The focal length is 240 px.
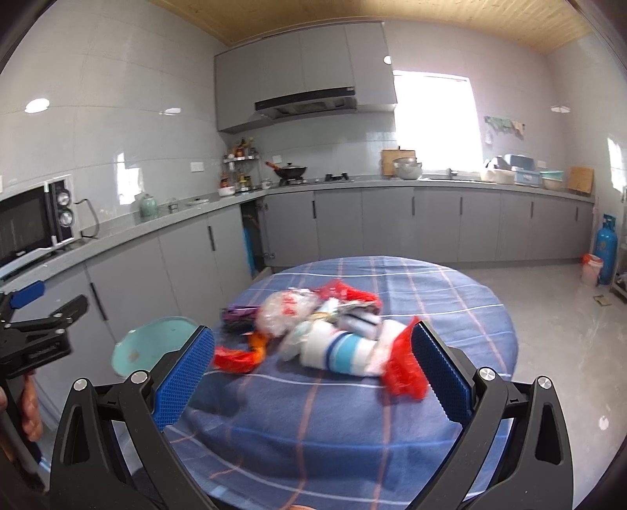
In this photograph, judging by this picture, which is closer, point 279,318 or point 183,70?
point 279,318

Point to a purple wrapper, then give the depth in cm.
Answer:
(239, 314), 39.7 cm

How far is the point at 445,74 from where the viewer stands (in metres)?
1.751

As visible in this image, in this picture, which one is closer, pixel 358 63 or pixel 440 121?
pixel 358 63

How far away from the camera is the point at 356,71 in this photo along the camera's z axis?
1692 millimetres

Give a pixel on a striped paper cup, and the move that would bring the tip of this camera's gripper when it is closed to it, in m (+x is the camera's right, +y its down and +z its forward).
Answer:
[337, 349], offset (0.035, 0.085, 0.170)

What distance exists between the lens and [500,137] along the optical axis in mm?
1805

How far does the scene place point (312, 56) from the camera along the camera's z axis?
1.713 meters

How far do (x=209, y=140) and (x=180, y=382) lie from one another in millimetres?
2515

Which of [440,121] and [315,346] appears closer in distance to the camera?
[315,346]

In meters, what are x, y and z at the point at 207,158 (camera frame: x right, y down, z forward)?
(-0.993, -0.955, 2.061)

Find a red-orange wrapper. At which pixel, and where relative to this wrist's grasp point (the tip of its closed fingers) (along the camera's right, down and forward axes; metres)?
(239, 357), offset (-0.099, 0.104, 0.178)

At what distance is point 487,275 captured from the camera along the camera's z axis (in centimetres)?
168.4

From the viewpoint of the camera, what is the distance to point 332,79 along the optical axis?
177.1 centimetres

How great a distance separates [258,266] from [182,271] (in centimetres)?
116.5

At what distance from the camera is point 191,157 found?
1838mm

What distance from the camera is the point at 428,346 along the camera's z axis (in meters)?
0.085

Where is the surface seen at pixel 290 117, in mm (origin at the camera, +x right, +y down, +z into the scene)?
(-206, -1485, 2266)

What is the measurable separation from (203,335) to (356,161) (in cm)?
248.4

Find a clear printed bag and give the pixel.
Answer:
[286,314]

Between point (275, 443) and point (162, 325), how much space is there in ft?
1.434

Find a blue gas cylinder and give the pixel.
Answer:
[606,251]
